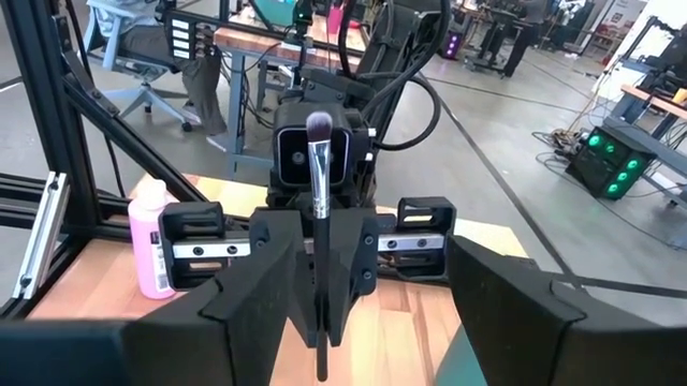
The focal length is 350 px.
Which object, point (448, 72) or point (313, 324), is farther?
point (448, 72)

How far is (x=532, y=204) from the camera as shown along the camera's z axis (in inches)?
104.22

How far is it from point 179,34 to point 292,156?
1.689 m

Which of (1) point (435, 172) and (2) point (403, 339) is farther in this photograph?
(1) point (435, 172)

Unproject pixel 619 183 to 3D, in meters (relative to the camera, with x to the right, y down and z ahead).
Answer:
(2.331, -0.052, 2.897)

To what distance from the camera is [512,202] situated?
2.609m

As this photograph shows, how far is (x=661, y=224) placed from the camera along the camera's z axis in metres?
2.815

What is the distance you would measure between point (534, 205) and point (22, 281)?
9.472 feet

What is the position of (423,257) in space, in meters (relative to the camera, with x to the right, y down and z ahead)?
(0.057, 0.048, 0.245)

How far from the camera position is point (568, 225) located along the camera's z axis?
98.68 inches

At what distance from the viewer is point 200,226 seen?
8.65 inches

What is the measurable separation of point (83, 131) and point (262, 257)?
0.456 metres

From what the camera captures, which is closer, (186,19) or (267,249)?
(267,249)

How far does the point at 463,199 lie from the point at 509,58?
4.122m

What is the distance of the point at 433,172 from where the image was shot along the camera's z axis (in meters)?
2.731

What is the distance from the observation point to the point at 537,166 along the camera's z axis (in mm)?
3246

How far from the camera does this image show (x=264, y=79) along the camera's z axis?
2813 mm

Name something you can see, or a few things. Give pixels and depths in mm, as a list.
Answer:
- dark-handled paintbrush [320, 204]: 132 mm
